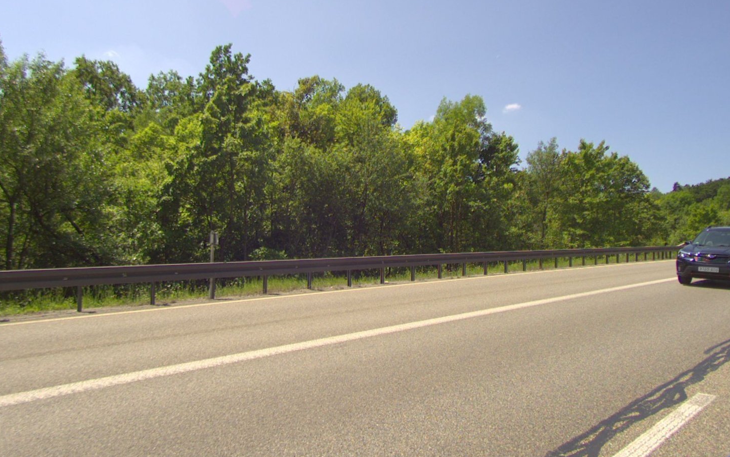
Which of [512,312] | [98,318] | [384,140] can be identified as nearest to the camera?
[98,318]

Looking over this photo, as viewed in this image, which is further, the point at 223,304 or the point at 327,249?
the point at 327,249

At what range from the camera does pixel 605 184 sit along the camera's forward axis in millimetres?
38918

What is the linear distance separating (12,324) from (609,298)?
11.4 metres

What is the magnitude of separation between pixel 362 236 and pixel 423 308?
43.8 feet

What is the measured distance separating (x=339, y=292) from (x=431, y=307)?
2.60m

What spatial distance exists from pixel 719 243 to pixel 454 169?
1481cm

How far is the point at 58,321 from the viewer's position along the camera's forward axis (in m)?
7.28

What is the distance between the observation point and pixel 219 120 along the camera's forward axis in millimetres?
18348

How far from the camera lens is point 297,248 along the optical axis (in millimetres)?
24460

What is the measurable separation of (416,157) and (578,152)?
2174 cm

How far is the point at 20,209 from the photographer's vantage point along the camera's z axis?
15.7 meters

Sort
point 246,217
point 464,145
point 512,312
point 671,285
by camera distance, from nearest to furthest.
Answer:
point 512,312
point 671,285
point 246,217
point 464,145

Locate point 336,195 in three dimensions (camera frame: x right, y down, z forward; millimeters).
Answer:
(-1290, -1387, 22127)

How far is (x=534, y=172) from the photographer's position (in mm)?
41089

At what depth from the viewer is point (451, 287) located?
502 inches

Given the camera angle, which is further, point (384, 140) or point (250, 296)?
point (384, 140)

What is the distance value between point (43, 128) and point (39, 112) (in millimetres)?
558

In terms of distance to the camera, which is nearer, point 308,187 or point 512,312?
point 512,312

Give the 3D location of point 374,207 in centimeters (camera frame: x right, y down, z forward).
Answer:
(39, -95, 2368)

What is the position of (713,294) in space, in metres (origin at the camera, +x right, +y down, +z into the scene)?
(8.14, 1.50, 12.53)

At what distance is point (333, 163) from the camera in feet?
73.6

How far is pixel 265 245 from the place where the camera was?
2382 cm
